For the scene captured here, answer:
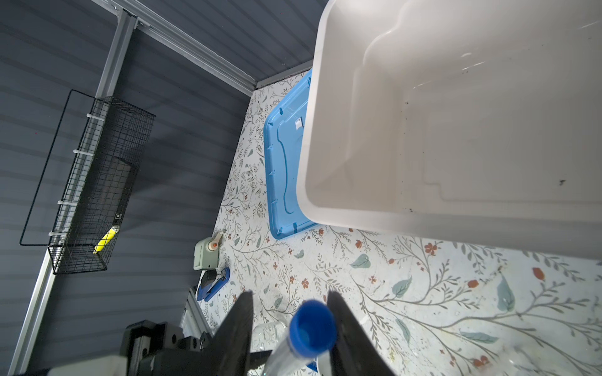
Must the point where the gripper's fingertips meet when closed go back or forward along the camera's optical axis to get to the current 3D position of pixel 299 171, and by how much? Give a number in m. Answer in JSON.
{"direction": "forward", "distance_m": 0.111}

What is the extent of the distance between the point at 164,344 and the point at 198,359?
4.8 centimetres

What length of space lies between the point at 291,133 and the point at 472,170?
35.5 cm

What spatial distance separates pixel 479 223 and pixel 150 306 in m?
0.876

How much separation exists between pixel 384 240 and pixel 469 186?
0.118m

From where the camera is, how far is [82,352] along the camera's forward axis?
592 mm

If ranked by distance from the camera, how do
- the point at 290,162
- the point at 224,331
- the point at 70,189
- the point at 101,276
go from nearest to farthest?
the point at 224,331 < the point at 290,162 < the point at 70,189 < the point at 101,276

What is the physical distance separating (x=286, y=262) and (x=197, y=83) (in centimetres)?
60.2

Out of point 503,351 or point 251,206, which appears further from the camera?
point 251,206

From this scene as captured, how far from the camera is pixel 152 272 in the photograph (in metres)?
0.679

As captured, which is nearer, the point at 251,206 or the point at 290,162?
the point at 290,162

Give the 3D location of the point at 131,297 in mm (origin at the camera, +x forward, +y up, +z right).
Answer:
(652, -331, -488)

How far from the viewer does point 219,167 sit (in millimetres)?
767

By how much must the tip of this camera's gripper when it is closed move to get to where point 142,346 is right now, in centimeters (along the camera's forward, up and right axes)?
(5.7, -6.0, -10.5)

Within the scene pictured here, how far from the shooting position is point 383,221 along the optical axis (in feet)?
0.437

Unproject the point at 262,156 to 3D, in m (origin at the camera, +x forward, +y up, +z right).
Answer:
(0.602, 0.071, -0.079)

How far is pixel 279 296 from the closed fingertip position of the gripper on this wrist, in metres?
0.373

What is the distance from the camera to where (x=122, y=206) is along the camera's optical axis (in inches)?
19.39

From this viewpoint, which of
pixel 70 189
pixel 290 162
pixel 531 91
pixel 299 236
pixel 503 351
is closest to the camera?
pixel 503 351

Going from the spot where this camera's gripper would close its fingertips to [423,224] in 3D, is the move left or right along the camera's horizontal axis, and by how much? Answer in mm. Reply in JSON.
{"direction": "right", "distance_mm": 75}

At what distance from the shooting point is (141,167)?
627 millimetres

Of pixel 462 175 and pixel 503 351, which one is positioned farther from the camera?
pixel 462 175

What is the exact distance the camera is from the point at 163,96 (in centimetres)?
63.9

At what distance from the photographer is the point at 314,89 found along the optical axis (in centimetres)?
21.9

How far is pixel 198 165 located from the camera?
724 millimetres

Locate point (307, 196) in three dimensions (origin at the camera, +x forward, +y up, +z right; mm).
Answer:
(192, -11, 16)

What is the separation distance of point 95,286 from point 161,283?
0.167 metres
